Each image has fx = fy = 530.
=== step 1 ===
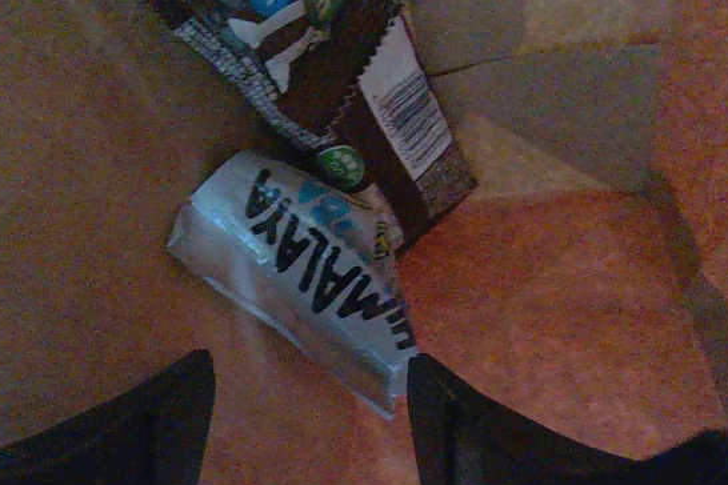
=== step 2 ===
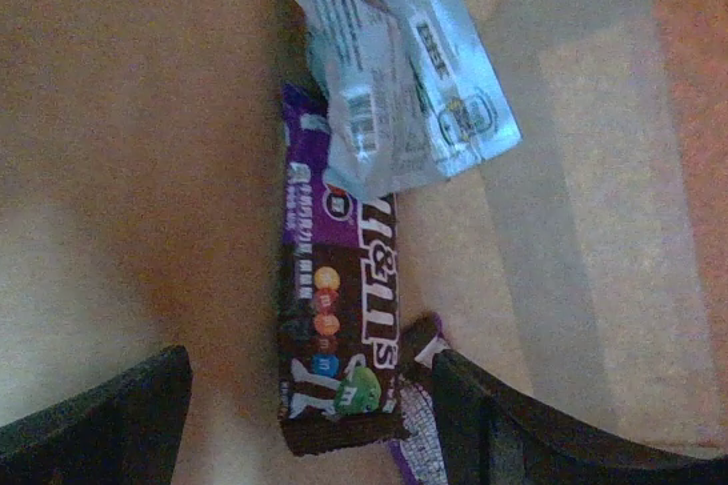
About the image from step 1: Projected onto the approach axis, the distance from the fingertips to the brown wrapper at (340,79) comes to 1.6 inches.
